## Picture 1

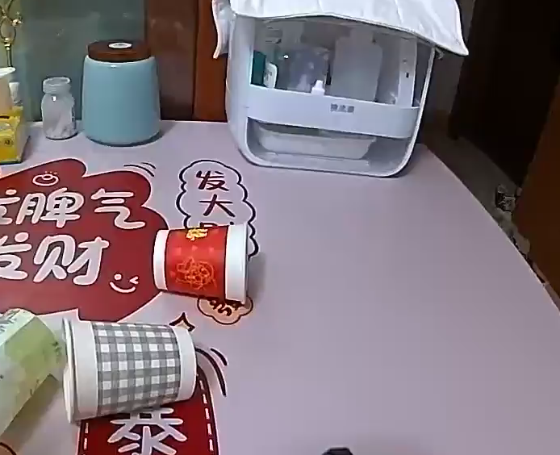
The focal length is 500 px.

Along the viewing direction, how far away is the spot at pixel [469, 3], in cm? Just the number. 284.6
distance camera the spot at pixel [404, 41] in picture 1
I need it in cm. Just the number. 58.7
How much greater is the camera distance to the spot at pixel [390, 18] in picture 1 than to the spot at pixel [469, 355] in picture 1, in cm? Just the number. 8.8
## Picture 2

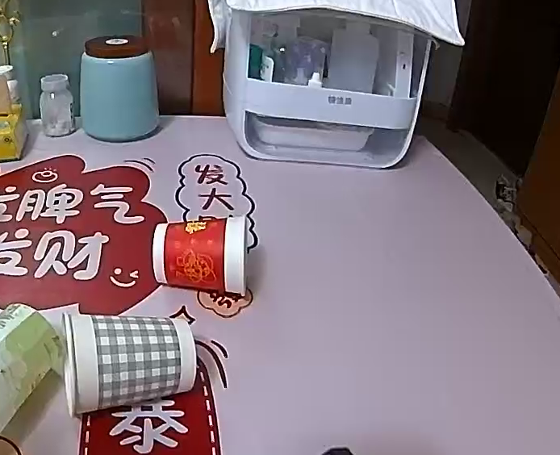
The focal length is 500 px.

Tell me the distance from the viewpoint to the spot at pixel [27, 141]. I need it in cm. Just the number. 63.2
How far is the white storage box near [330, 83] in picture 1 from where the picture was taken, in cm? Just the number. 63.6
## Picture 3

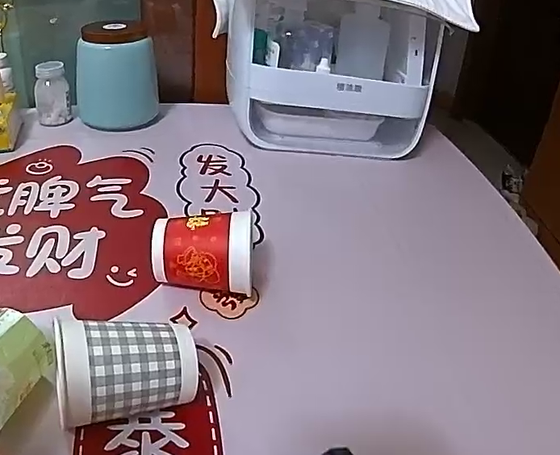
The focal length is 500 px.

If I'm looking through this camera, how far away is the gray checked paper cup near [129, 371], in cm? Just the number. 26.3
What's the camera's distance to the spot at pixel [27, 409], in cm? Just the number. 28.1
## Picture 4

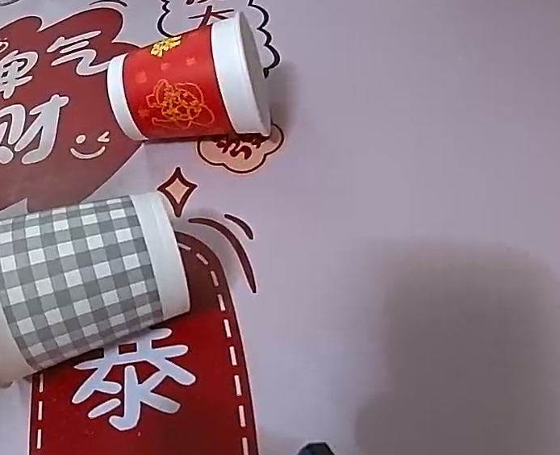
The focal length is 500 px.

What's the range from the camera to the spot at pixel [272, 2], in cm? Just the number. 39.3
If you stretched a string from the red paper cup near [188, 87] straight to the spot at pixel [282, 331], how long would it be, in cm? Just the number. 12.7
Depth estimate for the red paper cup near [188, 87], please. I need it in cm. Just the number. 23.9
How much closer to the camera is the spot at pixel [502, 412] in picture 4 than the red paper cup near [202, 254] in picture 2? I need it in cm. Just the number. 21.6
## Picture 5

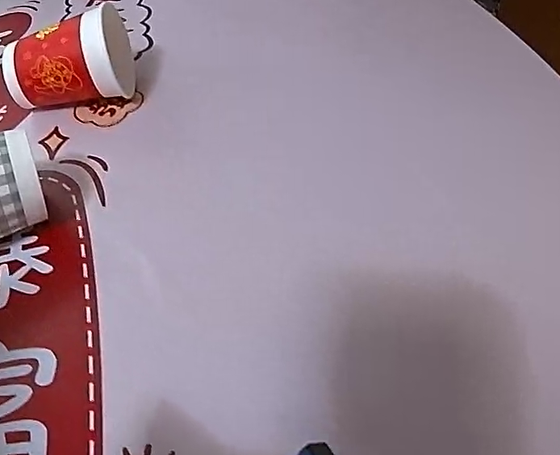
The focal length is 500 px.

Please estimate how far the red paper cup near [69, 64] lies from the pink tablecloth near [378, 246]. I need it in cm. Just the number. 21.3
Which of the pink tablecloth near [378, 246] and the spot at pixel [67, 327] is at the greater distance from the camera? pink tablecloth near [378, 246]
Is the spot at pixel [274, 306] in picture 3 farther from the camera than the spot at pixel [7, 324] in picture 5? yes
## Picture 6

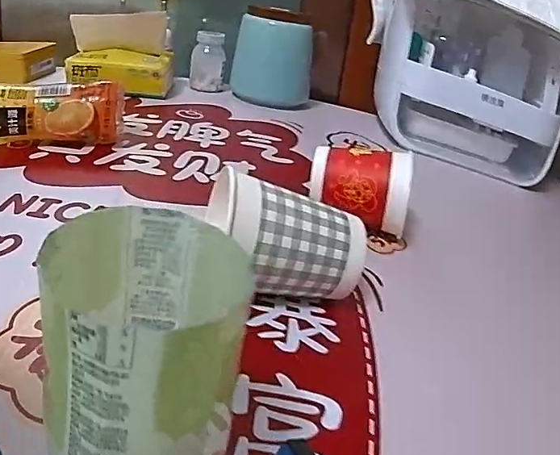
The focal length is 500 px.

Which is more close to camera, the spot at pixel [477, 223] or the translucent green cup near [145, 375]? translucent green cup near [145, 375]
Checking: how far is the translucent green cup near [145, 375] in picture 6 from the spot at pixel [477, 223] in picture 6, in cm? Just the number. 44.6
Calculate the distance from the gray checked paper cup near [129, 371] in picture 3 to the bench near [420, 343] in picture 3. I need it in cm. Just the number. 25.0
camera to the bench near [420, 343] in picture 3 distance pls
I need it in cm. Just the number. 40.3
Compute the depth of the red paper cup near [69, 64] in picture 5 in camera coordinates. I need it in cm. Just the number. 28.1
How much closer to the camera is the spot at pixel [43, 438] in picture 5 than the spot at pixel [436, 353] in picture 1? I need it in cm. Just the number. 26.0
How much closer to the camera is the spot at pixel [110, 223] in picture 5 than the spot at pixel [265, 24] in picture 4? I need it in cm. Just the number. 11.5
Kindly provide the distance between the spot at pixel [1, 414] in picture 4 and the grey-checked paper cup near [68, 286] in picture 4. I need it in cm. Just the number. 8.0
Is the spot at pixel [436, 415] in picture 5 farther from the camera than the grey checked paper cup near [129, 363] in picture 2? no
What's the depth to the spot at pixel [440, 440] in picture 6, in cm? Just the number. 22.8
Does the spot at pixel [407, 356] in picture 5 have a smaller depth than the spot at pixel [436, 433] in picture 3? yes
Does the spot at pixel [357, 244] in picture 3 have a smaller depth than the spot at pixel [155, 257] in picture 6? no
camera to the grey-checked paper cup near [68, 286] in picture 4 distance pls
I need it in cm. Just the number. 16.0
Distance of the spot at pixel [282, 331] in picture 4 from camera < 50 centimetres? yes
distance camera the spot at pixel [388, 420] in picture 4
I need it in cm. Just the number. 18.2
